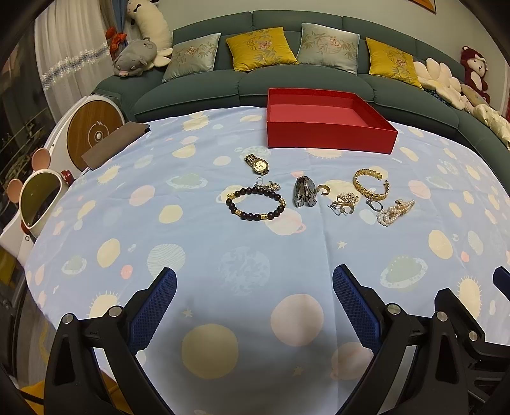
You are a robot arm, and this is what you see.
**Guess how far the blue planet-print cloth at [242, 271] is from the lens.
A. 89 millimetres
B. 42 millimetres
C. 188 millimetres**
C. 188 millimetres

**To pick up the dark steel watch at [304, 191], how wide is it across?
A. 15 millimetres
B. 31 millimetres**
B. 31 millimetres

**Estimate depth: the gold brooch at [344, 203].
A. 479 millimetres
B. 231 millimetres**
B. 231 millimetres

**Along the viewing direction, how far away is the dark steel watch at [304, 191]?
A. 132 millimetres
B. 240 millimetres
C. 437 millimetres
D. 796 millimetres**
B. 240 millimetres

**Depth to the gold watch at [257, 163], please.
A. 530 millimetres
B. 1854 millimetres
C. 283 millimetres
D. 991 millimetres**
C. 283 millimetres

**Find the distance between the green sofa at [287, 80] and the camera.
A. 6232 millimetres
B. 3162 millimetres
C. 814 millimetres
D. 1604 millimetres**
C. 814 millimetres

